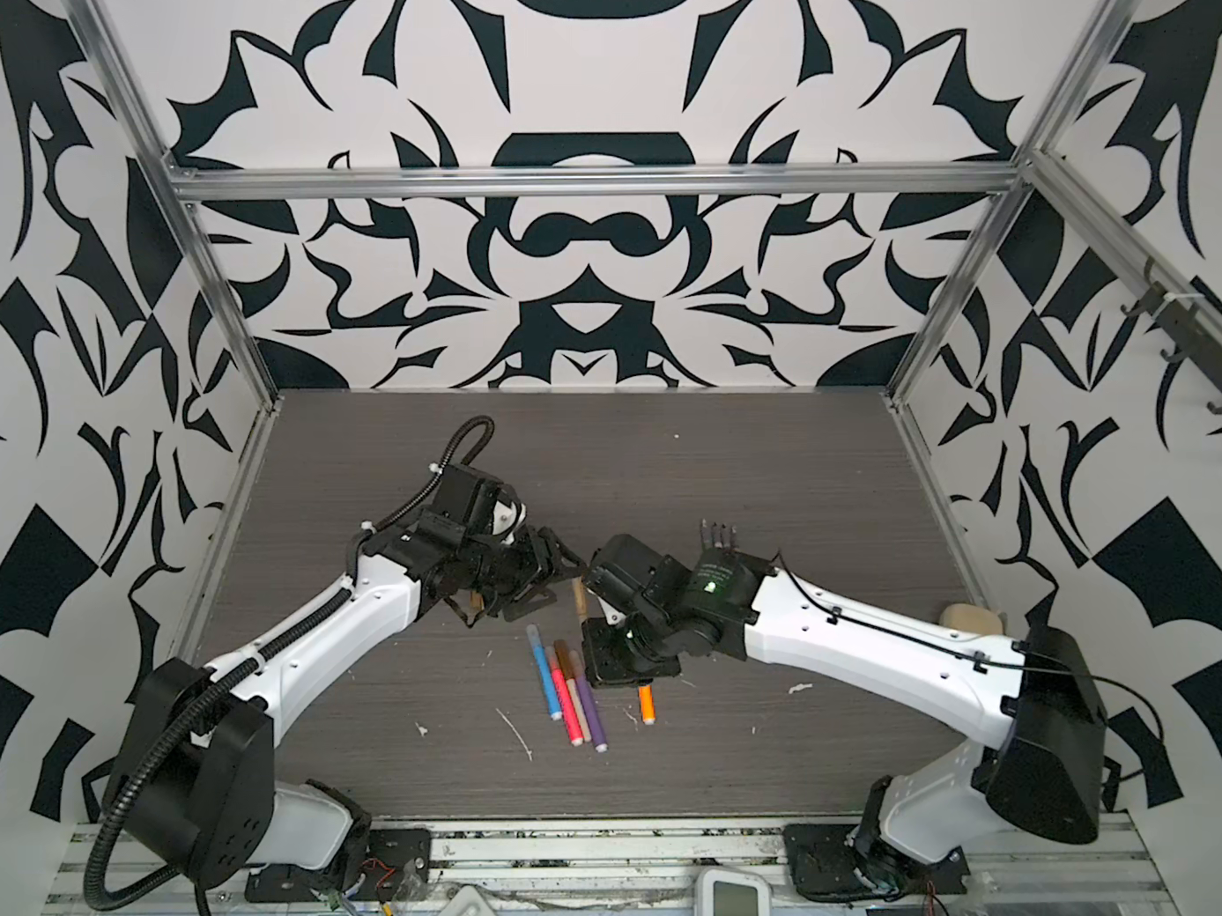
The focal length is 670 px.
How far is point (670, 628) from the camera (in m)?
0.56
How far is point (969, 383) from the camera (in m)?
1.08
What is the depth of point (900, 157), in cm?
94.6
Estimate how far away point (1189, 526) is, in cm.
70.9
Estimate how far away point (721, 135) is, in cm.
92.1
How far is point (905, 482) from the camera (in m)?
1.15
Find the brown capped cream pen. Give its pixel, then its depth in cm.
(562, 648), 91.6 cm
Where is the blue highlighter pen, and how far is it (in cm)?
(554, 711), 85.7 cm
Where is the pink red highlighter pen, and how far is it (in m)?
(571, 720), 0.848 m
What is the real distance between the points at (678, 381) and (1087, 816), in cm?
93.7
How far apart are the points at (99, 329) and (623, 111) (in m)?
0.73
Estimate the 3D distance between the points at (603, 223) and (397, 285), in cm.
35.6
